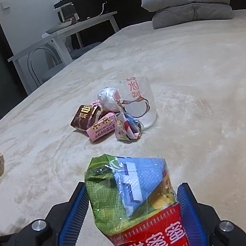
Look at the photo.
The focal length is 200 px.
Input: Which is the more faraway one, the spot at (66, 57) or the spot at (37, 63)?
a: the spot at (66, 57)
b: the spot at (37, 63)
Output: b: the spot at (37, 63)
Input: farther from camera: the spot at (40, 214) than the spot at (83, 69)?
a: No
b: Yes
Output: a: No
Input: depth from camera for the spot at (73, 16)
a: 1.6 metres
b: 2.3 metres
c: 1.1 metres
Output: a: 1.6 metres
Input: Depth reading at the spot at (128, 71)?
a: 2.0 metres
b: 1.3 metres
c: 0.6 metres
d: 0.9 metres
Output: c: 0.6 metres
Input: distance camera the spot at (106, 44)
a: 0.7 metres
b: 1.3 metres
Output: b: 1.3 metres
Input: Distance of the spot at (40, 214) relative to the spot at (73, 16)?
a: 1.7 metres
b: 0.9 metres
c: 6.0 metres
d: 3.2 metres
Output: a: 1.7 metres
